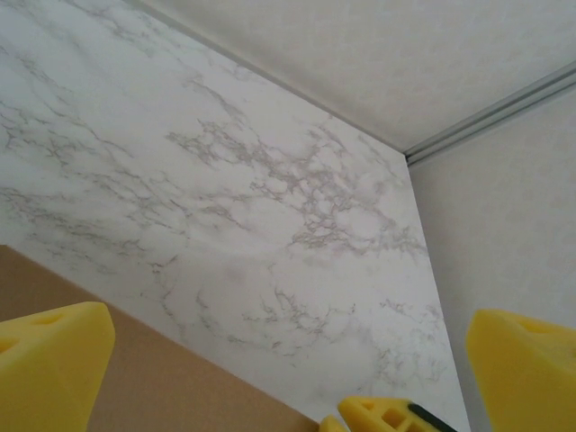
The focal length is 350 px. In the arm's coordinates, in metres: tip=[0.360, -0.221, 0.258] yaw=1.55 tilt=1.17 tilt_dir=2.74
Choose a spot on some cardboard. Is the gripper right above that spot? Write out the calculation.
Cardboard: pixel (158, 387)
Going straight down, the gripper lands at: (152, 354)
Gap right in the image ≈ 0.004 m
Gap up in the image ≈ -0.013 m
Image right, in the arm's axes = (cos(yaw), sin(yaw)) = (cos(1.55), sin(1.55)) = (0.021, 1.000)
Image up, in the arm's axes = (-sin(yaw), cos(yaw)) = (-1.000, 0.021)
Move = gap right × image right + gap up × image up = 0.004 × (0.021, 1.000) + (-0.013) × (-1.000, 0.021) = (0.013, 0.004) m
Target = tip + move = (0.360, -0.221) + (0.013, 0.004) = (0.373, -0.217) m
Distance to move = √(0.013² + 0.004²) = 0.014 m
Lined up (within 0.02 m)? 0.014 < 0.02, so yes
